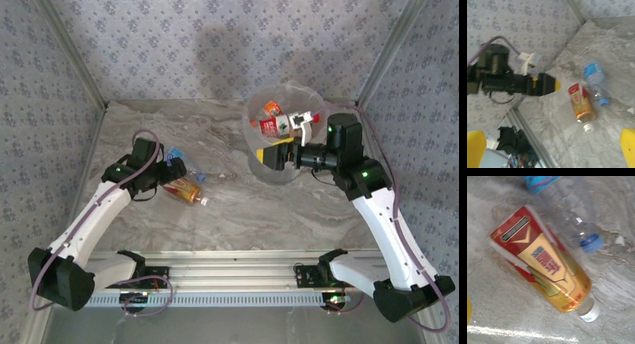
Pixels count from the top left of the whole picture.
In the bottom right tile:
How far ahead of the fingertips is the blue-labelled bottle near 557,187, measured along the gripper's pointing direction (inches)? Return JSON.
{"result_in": 5.6}
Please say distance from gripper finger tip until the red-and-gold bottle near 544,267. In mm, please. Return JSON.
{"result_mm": 98}
